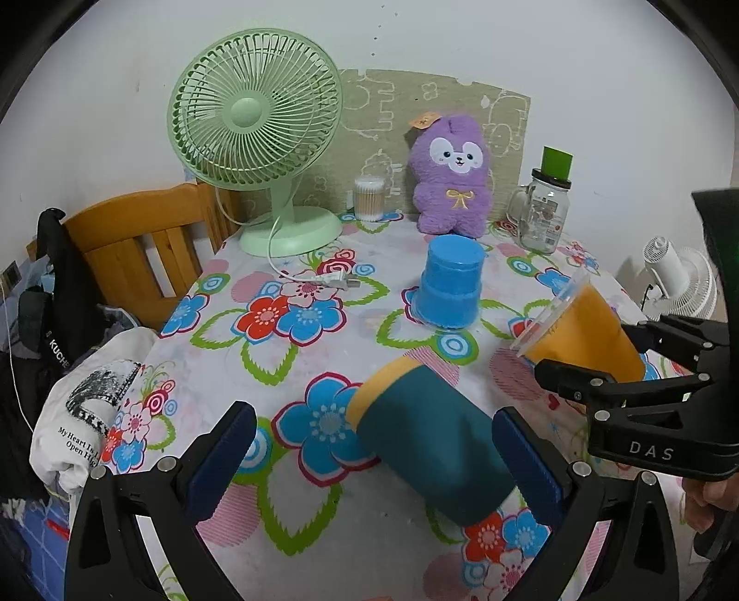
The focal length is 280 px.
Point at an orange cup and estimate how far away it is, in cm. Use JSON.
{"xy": [582, 333], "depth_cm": 12.4}
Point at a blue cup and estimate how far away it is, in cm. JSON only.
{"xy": [451, 289], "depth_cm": 24.8}
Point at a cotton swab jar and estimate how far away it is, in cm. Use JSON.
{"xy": [370, 197], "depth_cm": 45.9}
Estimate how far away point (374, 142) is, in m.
0.438
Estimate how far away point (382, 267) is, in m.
0.368
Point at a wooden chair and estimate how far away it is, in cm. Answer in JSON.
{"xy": [138, 249], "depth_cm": 50.3}
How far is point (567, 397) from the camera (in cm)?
12.0
